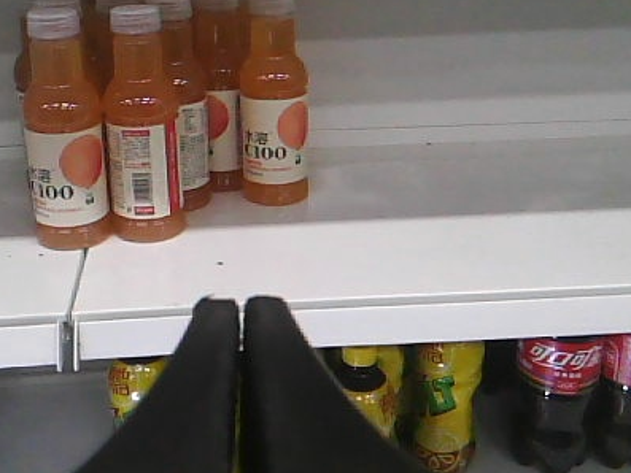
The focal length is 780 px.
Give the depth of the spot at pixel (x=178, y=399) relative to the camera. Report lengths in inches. 3.4
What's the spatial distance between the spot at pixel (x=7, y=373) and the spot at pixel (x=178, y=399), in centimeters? 98.1
